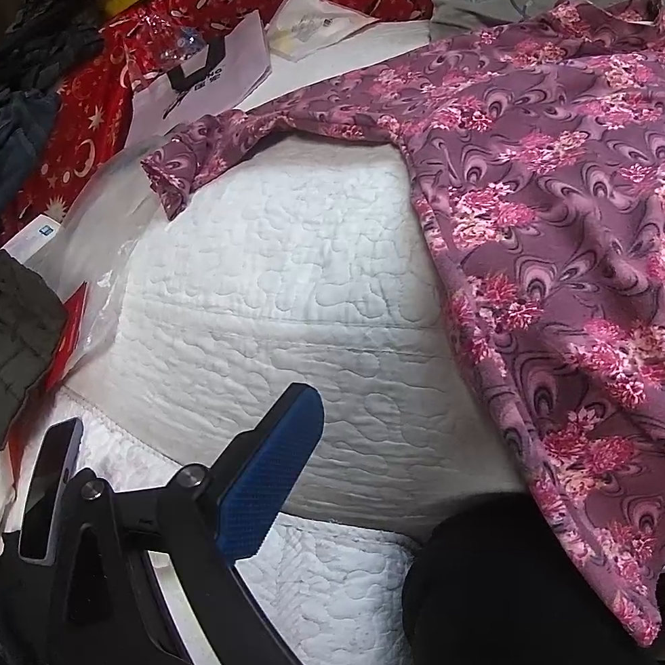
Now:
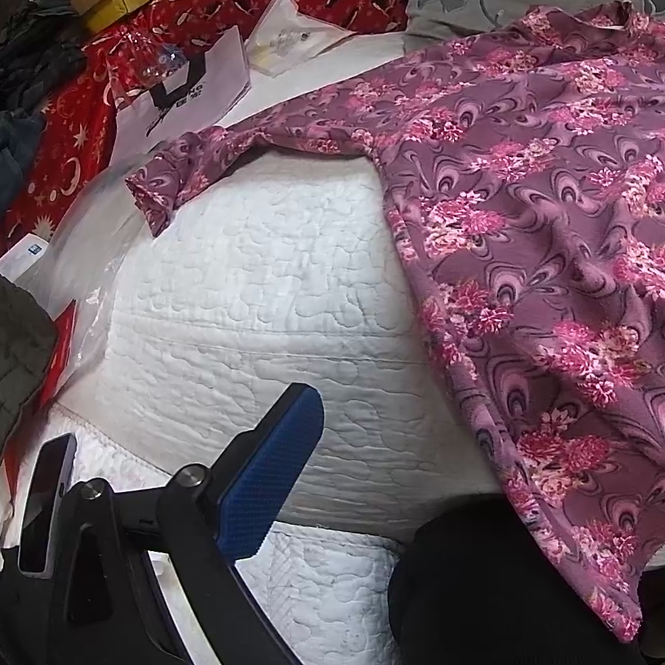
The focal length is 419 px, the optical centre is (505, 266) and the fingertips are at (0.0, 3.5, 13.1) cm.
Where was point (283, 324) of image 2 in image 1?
[302, 312]
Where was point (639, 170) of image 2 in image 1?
out of view
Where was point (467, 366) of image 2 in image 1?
[497, 362]
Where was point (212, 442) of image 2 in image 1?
[222, 432]
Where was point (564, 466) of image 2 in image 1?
[588, 467]
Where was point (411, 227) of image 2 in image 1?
[439, 217]
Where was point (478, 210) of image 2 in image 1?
[507, 202]
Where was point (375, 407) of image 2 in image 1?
[395, 401]
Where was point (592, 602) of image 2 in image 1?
[615, 606]
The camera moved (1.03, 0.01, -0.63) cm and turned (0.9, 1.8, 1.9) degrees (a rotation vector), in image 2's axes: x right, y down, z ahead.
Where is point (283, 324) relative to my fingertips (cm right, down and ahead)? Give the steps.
Match in image 1: (302, 312)
Lens distortion: too large to triangulate
Estimated depth ≈ 25.7 cm
Right of the camera ≈ -15.2 cm
Down from the camera ≈ 4.0 cm
From the fingertips = (right, down, depth) - fingertips = (-15.2, 4.0, 25.7) - (0.0, 3.5, 13.1) = (-15.2, 0.5, 12.6) cm
Between the fingers? no
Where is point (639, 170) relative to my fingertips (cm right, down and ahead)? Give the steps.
Match in image 1: out of view, so can't triangulate
Estimated depth ≈ 28.3 cm
Right of the camera ≈ 9.6 cm
Down from the camera ≈ -6.9 cm
From the fingertips = (right, down, depth) - fingertips = (9.6, -6.9, 28.3) - (0.0, 3.5, 13.1) = (9.6, -10.4, 15.2) cm
Between the fingers? no
